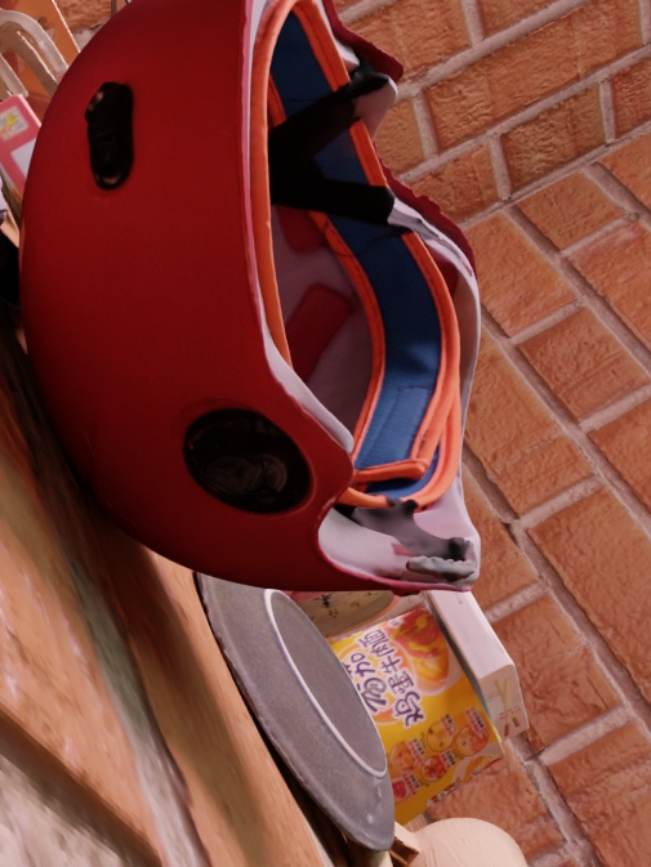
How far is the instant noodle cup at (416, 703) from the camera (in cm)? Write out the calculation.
Edge pixels: (382, 620), (448, 793)
True size ≈ 12.2 cm
Apparent size = √((448 - 382)² + (793 - 620)²) = 185 px
Focal length ≈ 1180 px
Depth = focal length · true size / apparent size = 1180 · 12.2 / 185 = 77.8 cm
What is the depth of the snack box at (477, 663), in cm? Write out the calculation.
Edge pixels: (445, 590), (524, 731)
True size ≈ 10.8 cm
Apparent size = √((524 - 445)² + (731 - 590)²) = 162 px
Depth = focal length · true size / apparent size = 1180 · 10.8 / 162 = 78.7 cm
